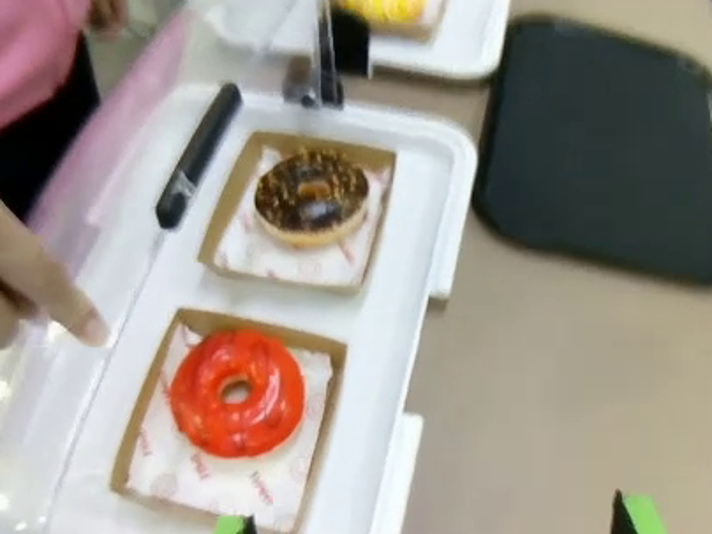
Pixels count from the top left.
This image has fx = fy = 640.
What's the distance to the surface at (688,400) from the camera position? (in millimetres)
about 442 mm
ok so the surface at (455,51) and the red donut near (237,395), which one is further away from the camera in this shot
the surface at (455,51)
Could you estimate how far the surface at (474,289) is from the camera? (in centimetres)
about 49.8 cm
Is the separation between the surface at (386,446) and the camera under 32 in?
yes
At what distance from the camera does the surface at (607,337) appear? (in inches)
about 18.6 in
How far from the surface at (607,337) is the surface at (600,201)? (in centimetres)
about 14.1 cm
